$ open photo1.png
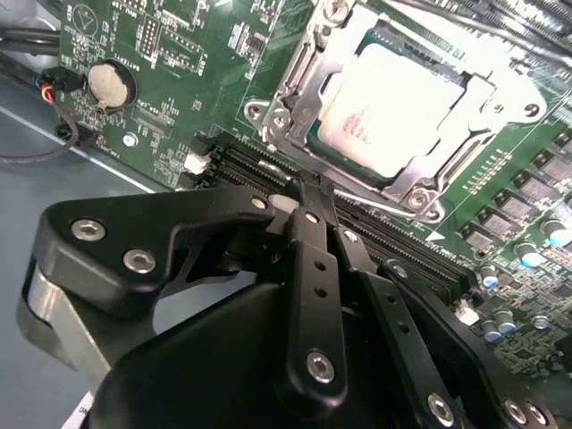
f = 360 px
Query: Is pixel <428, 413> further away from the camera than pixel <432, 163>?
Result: no
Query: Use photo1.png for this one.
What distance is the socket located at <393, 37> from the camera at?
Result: approximately 12.7 centimeters
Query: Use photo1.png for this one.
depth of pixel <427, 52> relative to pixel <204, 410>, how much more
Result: approximately 7.3 centimeters
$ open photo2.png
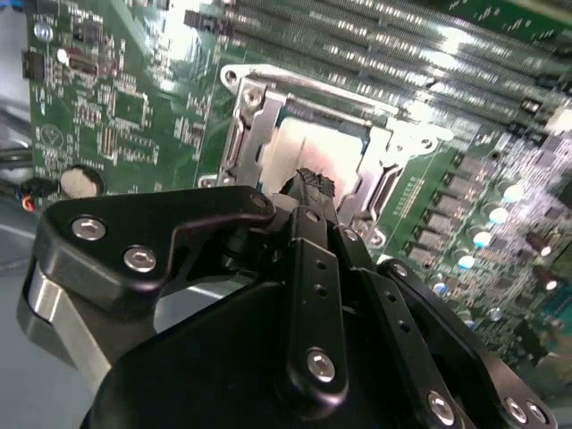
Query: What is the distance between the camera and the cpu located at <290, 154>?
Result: approximately 16.5 centimeters
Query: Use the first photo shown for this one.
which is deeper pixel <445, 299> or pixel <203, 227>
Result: pixel <445, 299>
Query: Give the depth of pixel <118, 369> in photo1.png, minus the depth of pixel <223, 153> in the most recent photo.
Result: -11.8 centimeters
